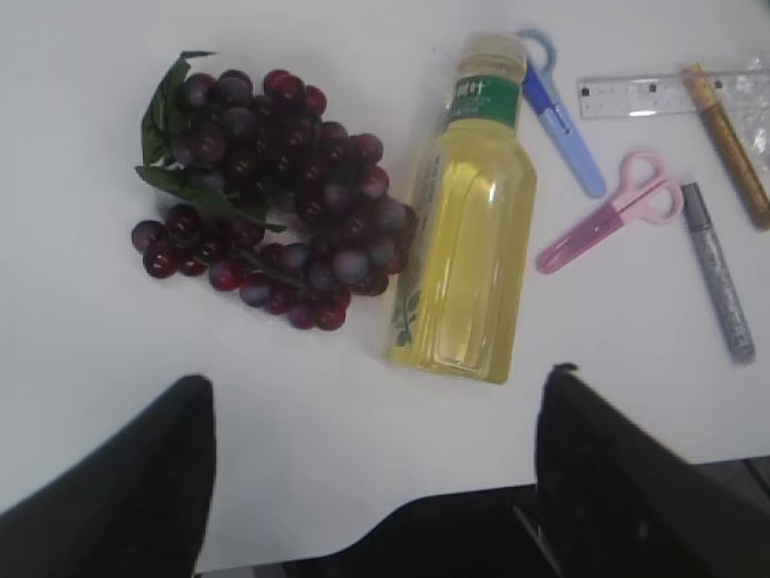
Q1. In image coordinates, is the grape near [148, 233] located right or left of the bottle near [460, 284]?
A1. left

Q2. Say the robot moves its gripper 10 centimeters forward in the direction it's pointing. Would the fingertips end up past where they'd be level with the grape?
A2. no

